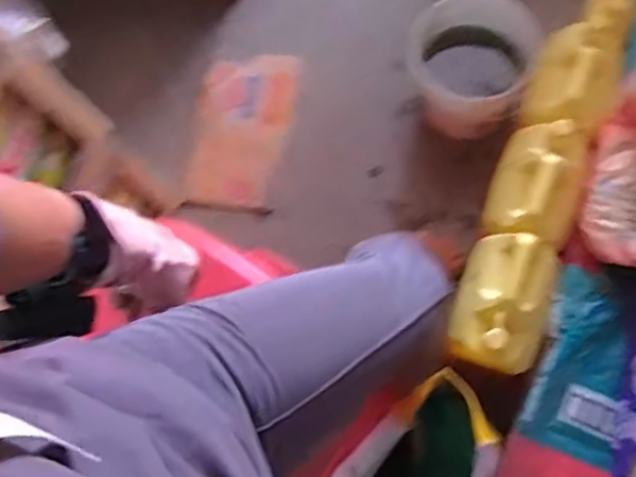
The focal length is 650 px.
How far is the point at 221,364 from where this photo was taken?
1.581ft

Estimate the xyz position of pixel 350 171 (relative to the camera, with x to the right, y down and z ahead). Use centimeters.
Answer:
(6.7, -13.0, 124.5)

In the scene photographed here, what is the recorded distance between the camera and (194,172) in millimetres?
1297

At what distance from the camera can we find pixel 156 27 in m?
1.427

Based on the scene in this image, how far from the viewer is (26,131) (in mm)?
843

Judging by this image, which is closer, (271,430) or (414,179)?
(271,430)

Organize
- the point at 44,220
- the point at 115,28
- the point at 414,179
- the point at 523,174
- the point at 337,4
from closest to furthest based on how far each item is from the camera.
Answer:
the point at 44,220
the point at 523,174
the point at 414,179
the point at 337,4
the point at 115,28

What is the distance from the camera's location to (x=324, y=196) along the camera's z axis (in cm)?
125.0

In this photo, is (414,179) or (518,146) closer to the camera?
(518,146)

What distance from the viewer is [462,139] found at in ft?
3.833

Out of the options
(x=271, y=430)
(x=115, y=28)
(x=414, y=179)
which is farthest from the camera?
(x=115, y=28)

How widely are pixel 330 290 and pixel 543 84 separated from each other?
59.2 cm

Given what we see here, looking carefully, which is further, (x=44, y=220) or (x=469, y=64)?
(x=469, y=64)

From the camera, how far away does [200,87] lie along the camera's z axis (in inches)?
52.07

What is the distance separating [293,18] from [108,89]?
458 mm

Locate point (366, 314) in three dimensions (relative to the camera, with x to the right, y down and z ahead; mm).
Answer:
(47, 70, 597)

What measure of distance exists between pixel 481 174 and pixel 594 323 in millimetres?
361

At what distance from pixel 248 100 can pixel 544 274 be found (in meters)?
0.691

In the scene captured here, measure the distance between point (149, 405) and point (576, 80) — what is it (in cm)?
79.1

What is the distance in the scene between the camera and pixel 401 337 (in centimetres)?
60.0

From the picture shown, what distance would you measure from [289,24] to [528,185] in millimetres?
664

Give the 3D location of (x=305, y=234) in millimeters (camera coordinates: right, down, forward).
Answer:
(-19, -9, 1234)

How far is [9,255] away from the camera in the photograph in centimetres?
40.8
